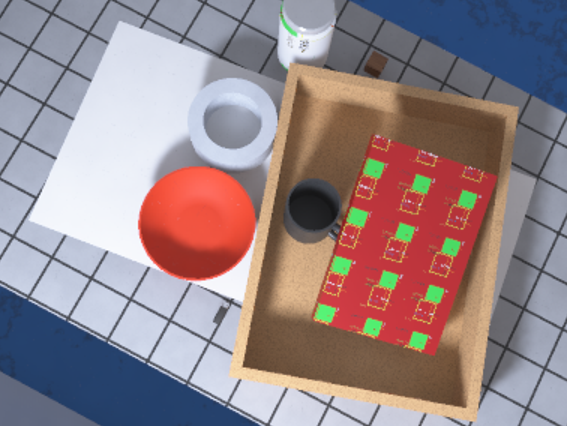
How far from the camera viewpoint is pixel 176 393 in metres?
1.724

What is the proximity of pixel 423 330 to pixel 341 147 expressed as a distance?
271 mm

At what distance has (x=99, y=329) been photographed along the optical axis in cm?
94.4

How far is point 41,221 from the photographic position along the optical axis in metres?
0.967

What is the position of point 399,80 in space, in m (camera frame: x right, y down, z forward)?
(0.162, -0.185, 1.022)

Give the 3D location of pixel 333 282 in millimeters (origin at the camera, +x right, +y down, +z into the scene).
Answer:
(60, 84, 879)

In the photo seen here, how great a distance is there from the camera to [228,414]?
5.641 feet

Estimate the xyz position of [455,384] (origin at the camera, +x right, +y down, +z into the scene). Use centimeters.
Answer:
(22.1, 22.1, 93.6)

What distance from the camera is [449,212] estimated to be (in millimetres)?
885

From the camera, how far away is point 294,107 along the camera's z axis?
100.6 cm

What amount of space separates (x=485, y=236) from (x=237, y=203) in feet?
1.054

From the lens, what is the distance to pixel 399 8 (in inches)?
75.91

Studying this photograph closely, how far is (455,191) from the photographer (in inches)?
34.74

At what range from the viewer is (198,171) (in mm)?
952

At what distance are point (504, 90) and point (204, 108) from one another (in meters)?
0.419

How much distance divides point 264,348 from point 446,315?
0.769ft
